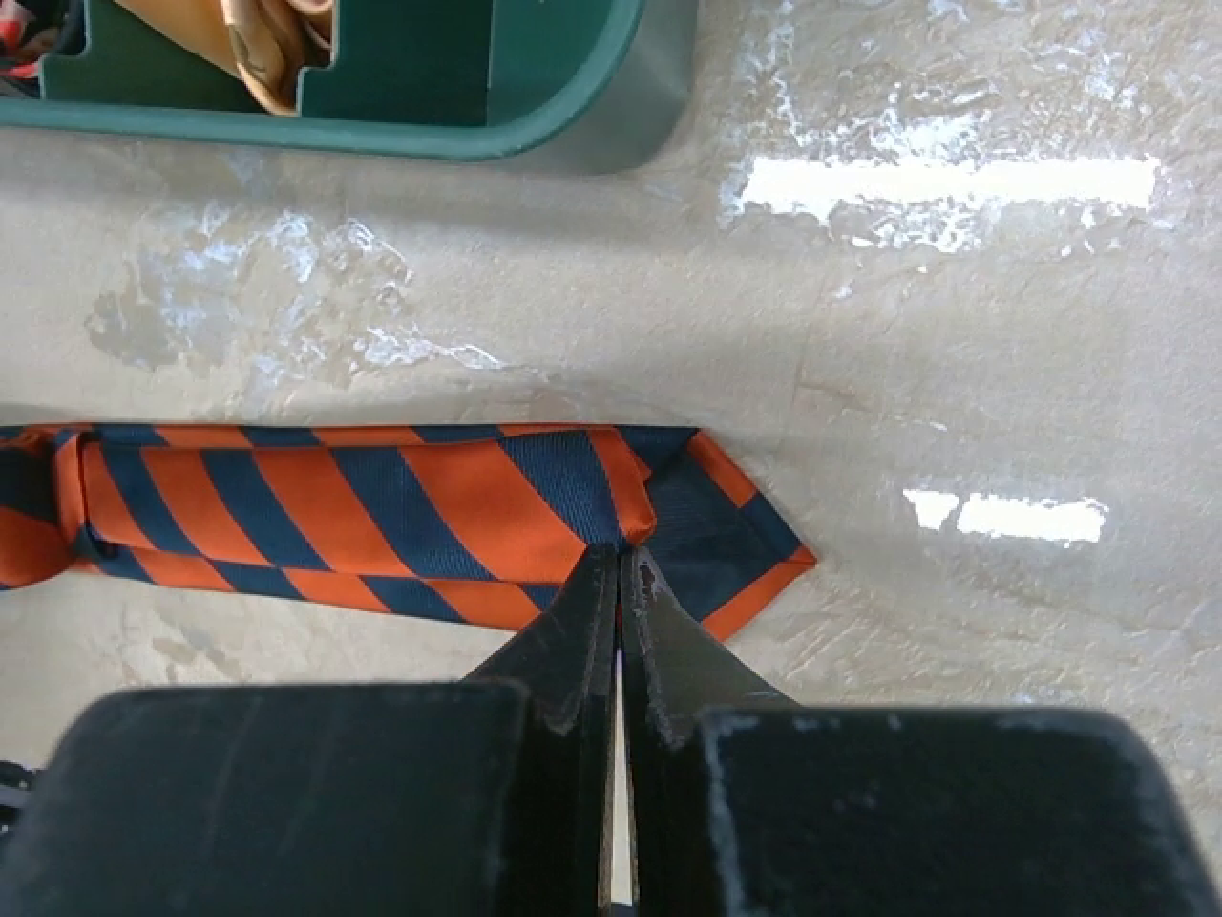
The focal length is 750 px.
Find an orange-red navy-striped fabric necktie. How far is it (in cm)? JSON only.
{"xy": [447, 524], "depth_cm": 22.1}
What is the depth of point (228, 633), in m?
0.270
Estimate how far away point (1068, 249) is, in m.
0.176
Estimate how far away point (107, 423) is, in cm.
26.2
